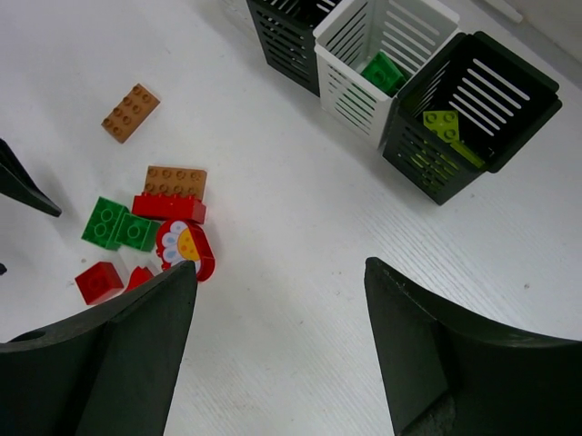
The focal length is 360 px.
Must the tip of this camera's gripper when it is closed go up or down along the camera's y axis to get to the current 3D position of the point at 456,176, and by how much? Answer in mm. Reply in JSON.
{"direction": "up", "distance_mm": 52}

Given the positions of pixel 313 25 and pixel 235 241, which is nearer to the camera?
pixel 235 241

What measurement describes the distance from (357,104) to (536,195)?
0.618 feet

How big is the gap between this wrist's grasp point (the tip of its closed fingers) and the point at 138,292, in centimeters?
5.9

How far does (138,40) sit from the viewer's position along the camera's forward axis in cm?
42.0

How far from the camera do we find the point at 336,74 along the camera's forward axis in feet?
0.93

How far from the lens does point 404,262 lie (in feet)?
1.10

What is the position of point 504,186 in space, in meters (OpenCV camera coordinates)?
(0.198, -0.032, 0.334)

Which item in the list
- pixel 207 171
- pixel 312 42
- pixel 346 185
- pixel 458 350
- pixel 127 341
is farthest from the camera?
pixel 207 171

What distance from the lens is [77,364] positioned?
6.7cm

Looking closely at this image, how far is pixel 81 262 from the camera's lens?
1.250ft

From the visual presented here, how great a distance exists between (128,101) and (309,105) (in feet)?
0.66

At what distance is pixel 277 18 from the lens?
0.935ft

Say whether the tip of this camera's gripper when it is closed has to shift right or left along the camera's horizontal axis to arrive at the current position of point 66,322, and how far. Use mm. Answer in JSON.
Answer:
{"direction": "left", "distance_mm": 49}

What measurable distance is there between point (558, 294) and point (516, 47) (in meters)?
0.24

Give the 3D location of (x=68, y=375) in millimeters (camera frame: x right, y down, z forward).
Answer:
(-41, 28, 64)

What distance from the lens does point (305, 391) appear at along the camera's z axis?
1.073 ft

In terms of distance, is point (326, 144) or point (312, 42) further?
point (326, 144)

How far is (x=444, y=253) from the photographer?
331 mm

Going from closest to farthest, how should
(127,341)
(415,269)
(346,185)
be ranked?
(127,341) → (415,269) → (346,185)

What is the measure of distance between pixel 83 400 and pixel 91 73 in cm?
45.6

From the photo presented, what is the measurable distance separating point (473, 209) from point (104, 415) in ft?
1.10

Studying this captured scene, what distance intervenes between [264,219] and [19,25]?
16.13 inches

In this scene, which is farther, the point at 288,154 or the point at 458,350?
the point at 288,154

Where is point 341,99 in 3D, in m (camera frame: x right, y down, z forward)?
(0.043, -0.107, 0.317)

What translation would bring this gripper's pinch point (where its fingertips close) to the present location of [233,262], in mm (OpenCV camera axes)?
(-54, 22, 208)

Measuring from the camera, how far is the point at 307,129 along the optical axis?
37.1 centimetres
